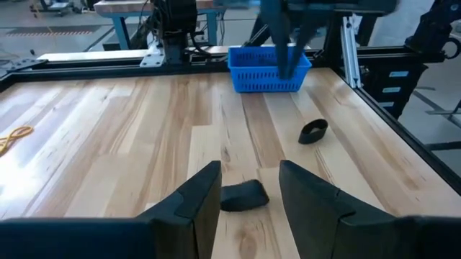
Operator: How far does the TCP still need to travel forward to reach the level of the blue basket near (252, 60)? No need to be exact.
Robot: 18in
